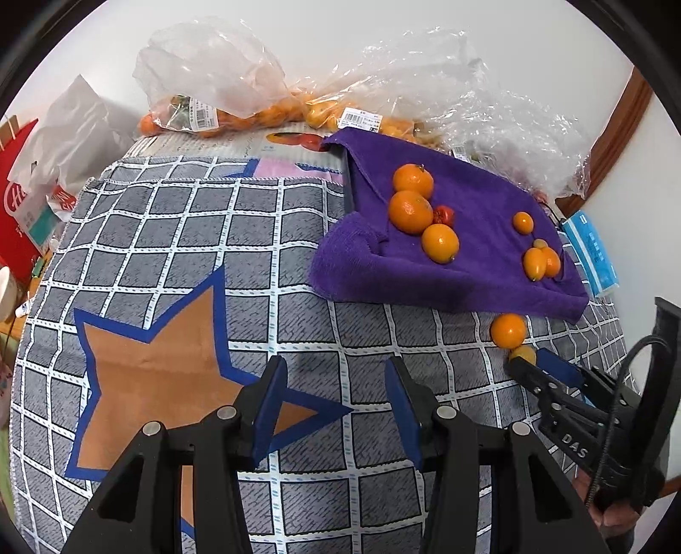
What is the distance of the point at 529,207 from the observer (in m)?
0.315

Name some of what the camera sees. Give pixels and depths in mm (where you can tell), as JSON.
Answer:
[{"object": "red paper bag", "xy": [17, 200]}, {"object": "towel", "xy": [468, 256], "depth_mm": 236}]

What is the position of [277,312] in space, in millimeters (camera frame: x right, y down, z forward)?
(-37, 10, 162)

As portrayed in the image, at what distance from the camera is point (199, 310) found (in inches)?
5.97

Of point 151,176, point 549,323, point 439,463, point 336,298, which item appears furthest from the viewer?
point 549,323

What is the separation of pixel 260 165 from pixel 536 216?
0.399 metres

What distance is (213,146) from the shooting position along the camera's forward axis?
0.812 ft

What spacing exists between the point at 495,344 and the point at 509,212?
0.225 metres

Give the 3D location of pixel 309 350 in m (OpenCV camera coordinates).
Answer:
(-0.016, 0.033, 0.153)

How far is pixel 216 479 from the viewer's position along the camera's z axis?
4.8 cm

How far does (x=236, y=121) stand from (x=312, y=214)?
195mm

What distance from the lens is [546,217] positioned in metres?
0.301

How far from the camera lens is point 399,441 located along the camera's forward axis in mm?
137

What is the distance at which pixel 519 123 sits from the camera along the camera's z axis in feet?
0.836

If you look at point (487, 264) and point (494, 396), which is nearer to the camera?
point (494, 396)

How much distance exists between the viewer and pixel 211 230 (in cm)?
18.8

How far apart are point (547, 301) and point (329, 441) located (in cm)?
24.5

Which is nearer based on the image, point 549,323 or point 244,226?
point 244,226
